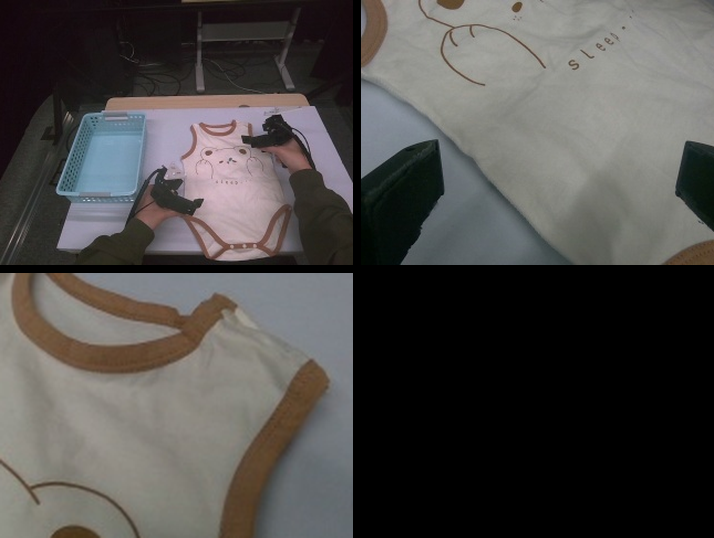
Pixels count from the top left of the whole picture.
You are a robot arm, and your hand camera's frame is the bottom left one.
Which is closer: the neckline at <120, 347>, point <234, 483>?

point <234, 483>

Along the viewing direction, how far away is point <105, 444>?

about 17.2 centimetres

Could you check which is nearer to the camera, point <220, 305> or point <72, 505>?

point <72, 505>

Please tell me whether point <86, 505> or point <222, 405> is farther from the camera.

point <222, 405>

